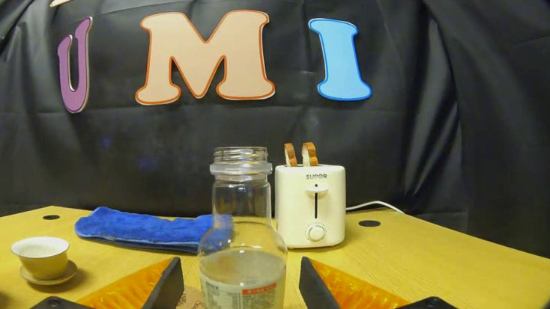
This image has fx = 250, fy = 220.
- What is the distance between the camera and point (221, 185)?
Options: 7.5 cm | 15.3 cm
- 15.3 cm
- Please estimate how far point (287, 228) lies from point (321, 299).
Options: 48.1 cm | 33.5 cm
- 33.5 cm
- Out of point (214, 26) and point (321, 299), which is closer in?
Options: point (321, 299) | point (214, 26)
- point (321, 299)
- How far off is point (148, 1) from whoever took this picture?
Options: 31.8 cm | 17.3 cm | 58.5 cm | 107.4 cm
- 58.5 cm
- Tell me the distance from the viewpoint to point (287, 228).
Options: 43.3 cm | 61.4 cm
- 43.3 cm
